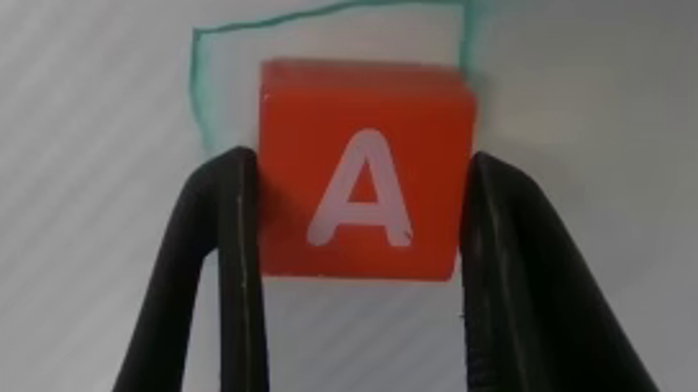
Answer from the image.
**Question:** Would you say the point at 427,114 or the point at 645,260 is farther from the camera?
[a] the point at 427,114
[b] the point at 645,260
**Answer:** [b]

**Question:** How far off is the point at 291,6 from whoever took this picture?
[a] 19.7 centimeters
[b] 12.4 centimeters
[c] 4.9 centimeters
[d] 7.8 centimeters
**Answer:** [b]

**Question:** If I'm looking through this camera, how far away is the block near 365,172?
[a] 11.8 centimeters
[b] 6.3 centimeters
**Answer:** [a]

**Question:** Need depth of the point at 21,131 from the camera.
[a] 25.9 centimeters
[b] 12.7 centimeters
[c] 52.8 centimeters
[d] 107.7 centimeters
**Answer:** [b]

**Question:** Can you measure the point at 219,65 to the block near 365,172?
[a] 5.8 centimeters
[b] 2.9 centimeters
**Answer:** [b]

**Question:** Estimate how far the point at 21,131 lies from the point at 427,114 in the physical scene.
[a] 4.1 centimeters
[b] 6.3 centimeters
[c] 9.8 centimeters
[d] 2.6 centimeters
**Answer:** [b]

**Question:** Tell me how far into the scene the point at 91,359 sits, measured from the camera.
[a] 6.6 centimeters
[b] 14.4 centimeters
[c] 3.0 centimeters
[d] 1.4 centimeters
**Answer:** [b]

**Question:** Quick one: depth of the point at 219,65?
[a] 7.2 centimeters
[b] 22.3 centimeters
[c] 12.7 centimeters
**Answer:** [c]

